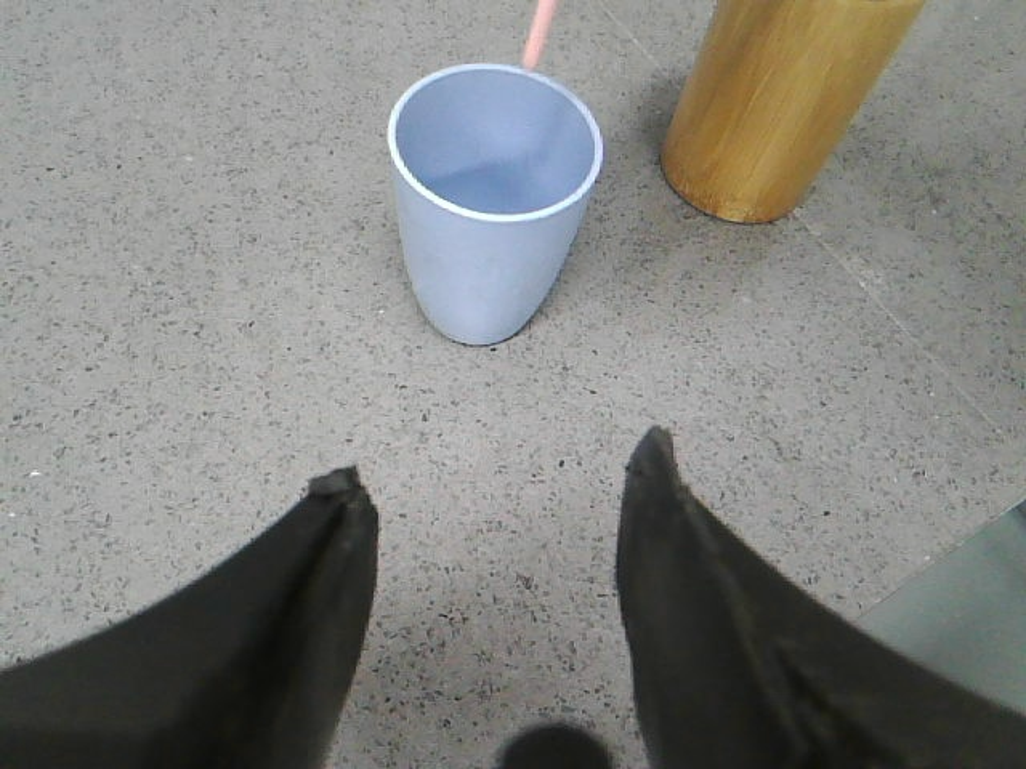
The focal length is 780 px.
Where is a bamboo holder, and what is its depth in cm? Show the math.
Pixel: (781, 79)
Edge pixels: (705, 38), (845, 125)
Size in pixels = √((845 - 705)² + (125 - 38)²) = 165 px
Actual size ≈ 7.7 cm
Depth = focal length × actual size / size in pixels = 780 × 7.7 / 165 = 36.4 cm
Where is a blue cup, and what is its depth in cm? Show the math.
Pixel: (492, 144)
Edge pixels: (485, 64), (518, 331)
Size in pixels = √((518 - 485)² + (331 - 64)²) = 269 px
Actual size ≈ 11.3 cm
Depth = focal length × actual size / size in pixels = 780 × 11.3 / 269 = 32.8 cm
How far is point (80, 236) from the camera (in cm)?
37.1
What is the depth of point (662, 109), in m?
0.462
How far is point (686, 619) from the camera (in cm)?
9.5
